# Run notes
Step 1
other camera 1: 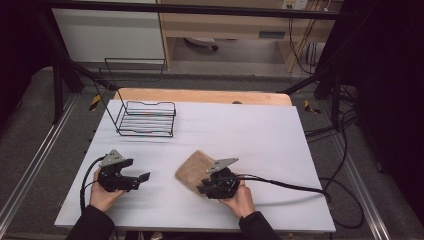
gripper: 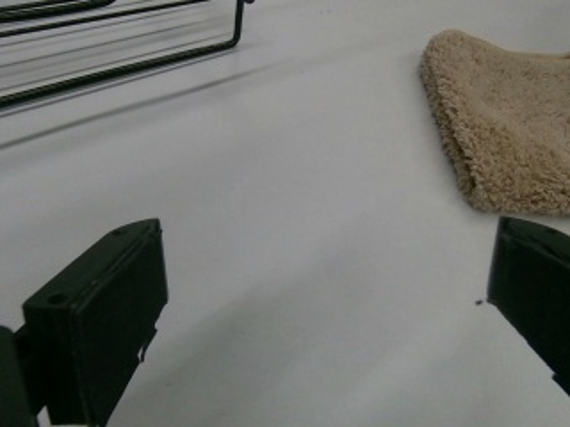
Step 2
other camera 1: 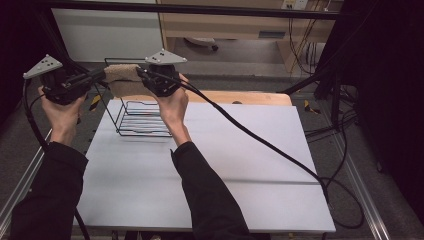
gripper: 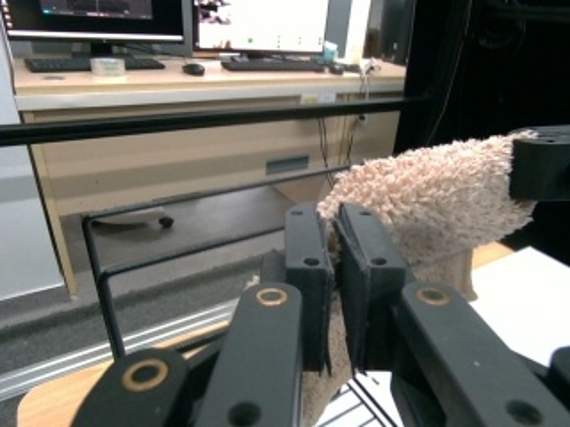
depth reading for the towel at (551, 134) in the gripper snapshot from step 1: 20.6 centimetres
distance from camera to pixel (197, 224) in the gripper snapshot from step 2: 188.5 centimetres
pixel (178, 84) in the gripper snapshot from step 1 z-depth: 20.8 centimetres
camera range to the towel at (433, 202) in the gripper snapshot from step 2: 13.9 centimetres
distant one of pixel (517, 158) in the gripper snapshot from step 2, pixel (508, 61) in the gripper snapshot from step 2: pixel (508, 61) in the gripper snapshot from step 2
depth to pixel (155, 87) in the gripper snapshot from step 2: 121.6 centimetres
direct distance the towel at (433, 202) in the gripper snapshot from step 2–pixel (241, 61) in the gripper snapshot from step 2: 165.8 centimetres
